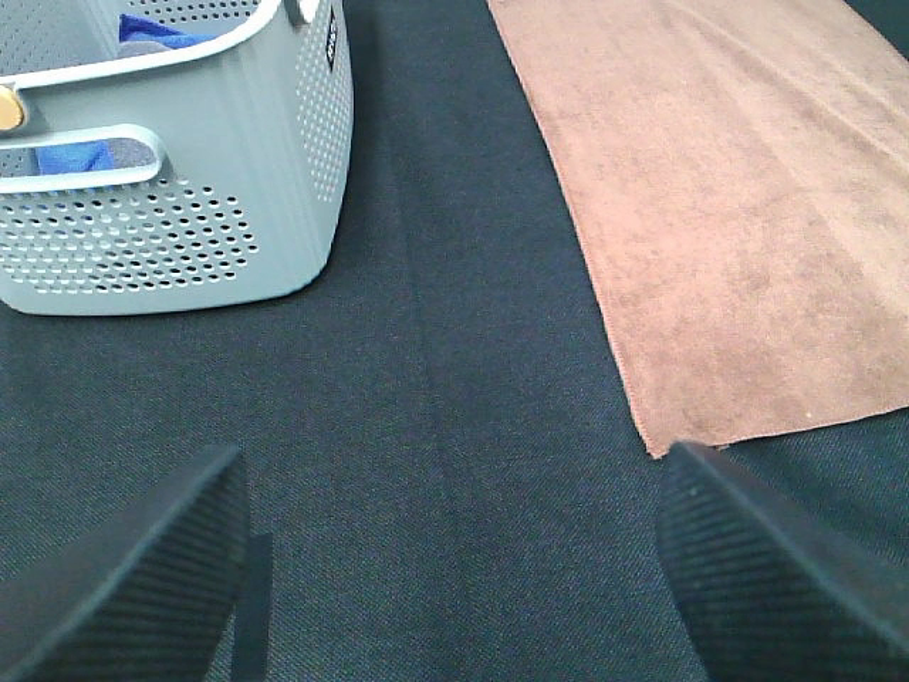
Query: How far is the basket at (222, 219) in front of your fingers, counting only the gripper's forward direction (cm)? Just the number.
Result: 28.9
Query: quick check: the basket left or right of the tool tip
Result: left
